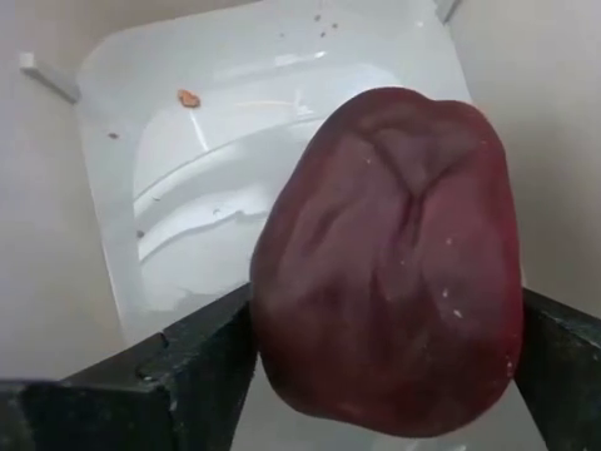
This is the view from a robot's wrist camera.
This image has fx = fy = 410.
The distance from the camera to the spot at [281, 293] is 3.2 inches.
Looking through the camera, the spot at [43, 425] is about 1.6 inches away.
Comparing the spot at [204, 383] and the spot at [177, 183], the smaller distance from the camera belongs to the spot at [204, 383].
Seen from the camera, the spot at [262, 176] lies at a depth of 5.7 inches.
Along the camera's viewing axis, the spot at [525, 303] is 3.4 inches out.
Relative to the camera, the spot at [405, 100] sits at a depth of 3.4 inches.
